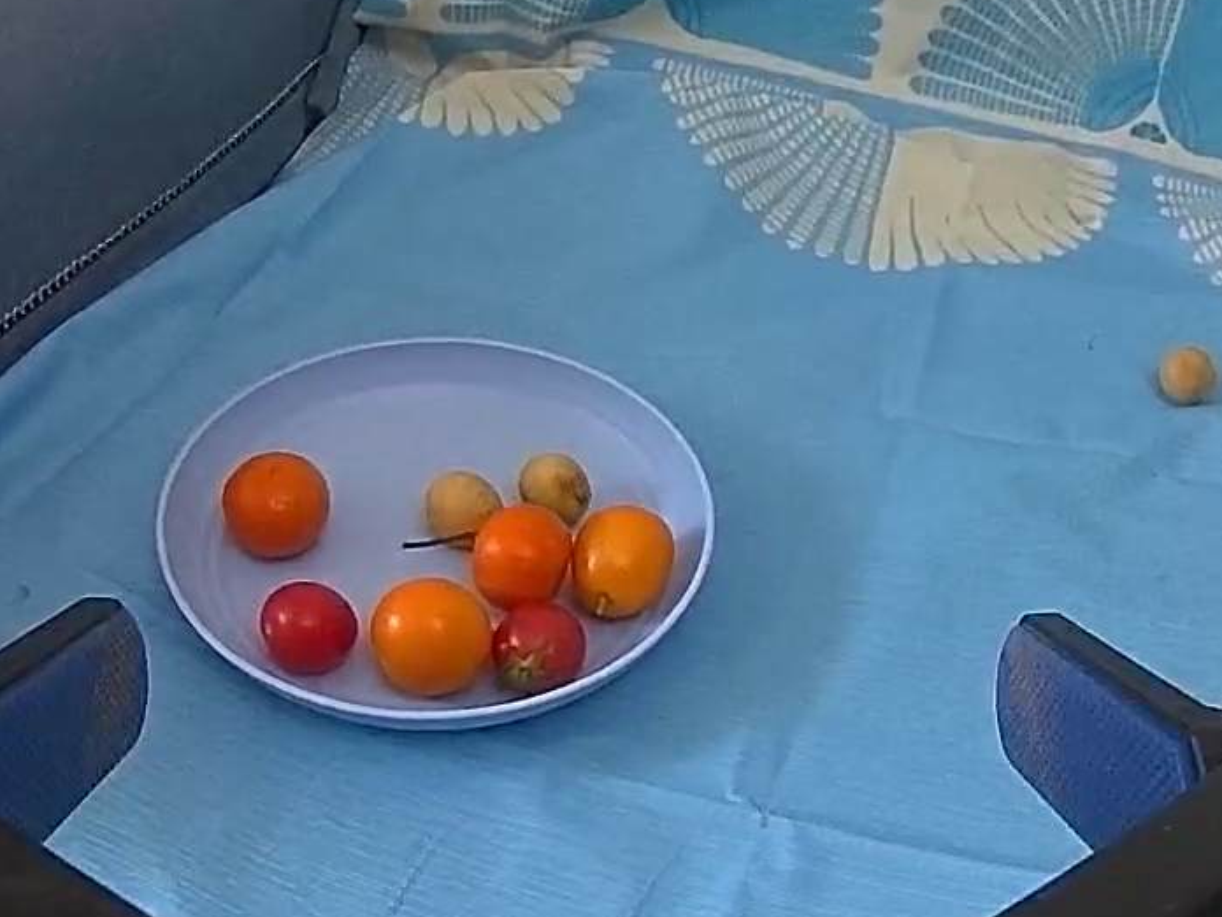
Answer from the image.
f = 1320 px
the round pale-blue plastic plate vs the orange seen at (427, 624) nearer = the orange
